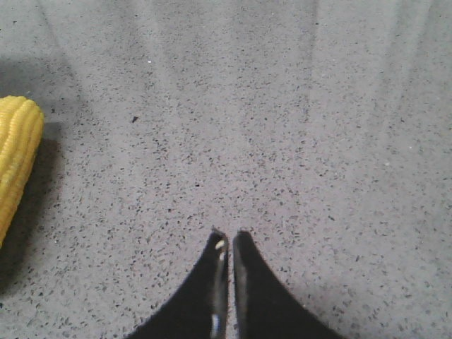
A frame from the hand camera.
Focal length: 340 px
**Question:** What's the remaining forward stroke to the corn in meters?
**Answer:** 0.151 m.

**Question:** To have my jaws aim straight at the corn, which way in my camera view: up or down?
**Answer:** Up.

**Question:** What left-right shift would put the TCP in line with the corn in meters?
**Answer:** Left: 0.148 m.

